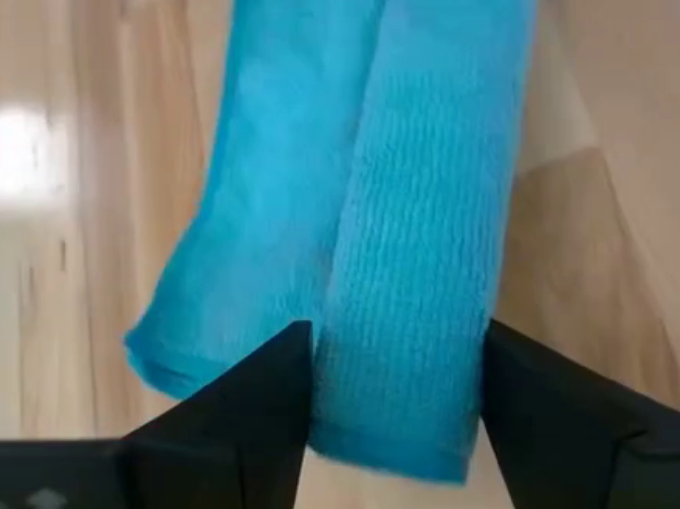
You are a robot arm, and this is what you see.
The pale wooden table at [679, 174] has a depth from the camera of 12.2 cm.
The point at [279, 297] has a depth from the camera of 16.1 cm.
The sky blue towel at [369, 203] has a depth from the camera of 10.7 cm.
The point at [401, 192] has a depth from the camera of 10.5 cm.
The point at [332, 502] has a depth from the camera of 15.3 cm.
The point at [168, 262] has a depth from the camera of 18.9 cm.
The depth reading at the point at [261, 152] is 17.7 cm.
